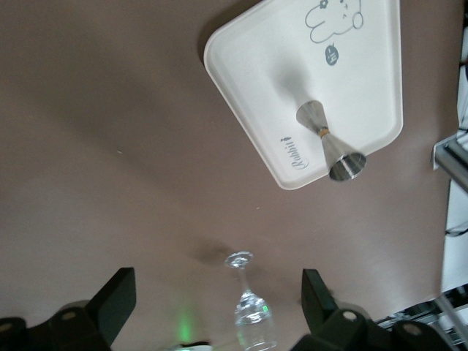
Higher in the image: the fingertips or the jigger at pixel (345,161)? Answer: the jigger at pixel (345,161)
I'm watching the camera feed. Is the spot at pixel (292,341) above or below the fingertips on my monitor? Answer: below
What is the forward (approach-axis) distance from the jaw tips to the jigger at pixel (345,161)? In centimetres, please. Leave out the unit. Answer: 16.4
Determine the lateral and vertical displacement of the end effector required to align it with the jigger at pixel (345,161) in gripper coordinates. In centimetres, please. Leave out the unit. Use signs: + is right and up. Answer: [+13.4, +6.8]
